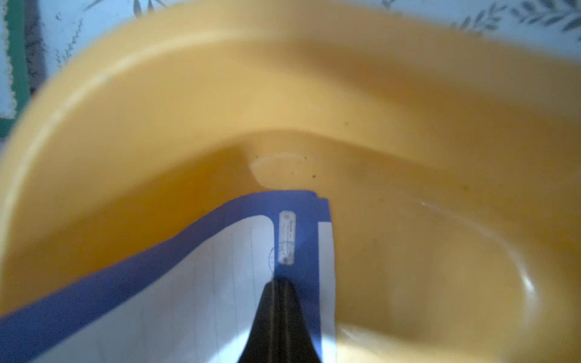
camera range to the surface at (x=262, y=180) (meters) = 0.09
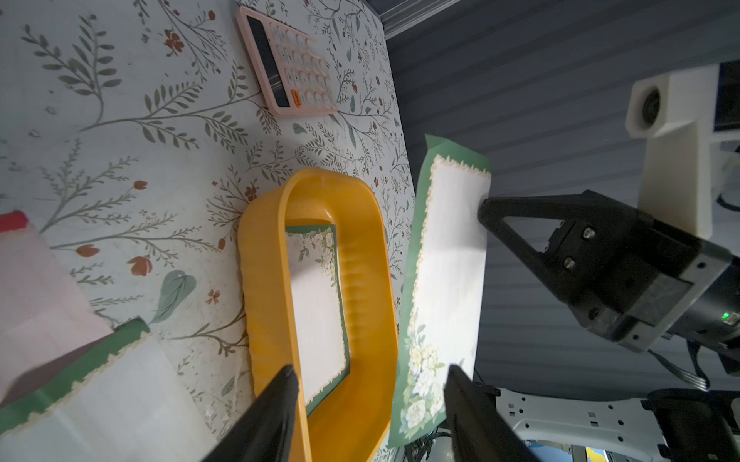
camera range to the surface at (x=88, y=140) (meters) = 0.14
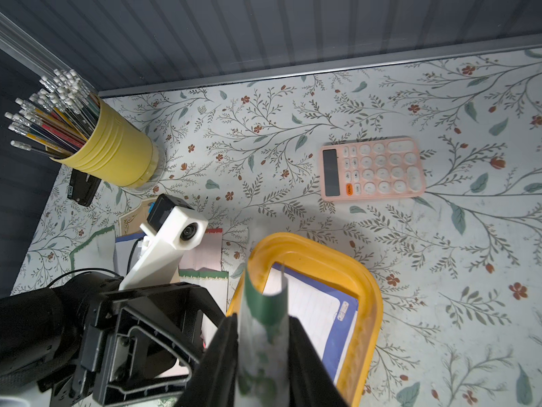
camera range to the surface at (x=152, y=43) (meters) = 0.47
